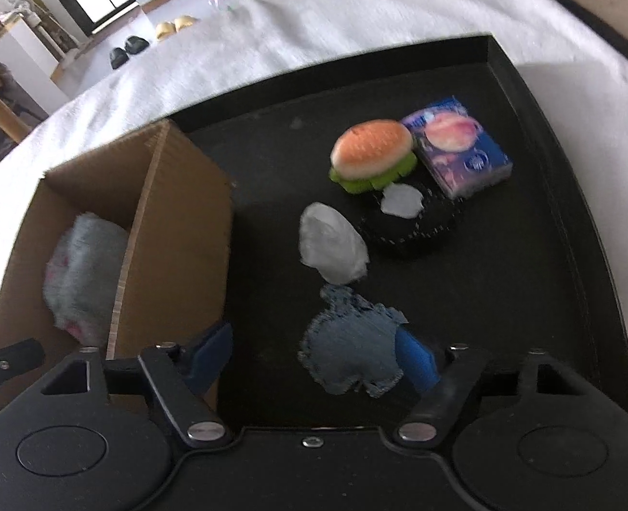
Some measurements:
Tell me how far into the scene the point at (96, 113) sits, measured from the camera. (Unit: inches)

Approx. 18.2 inches

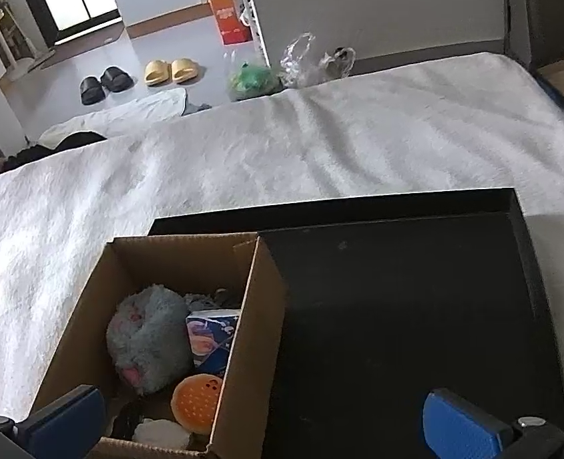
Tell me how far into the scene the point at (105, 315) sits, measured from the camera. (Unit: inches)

Approx. 15.7 inches

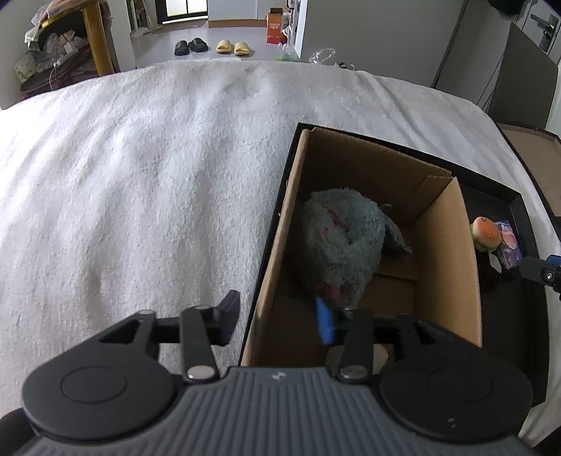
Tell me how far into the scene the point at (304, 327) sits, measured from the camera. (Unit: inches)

Approx. 7.8 inches

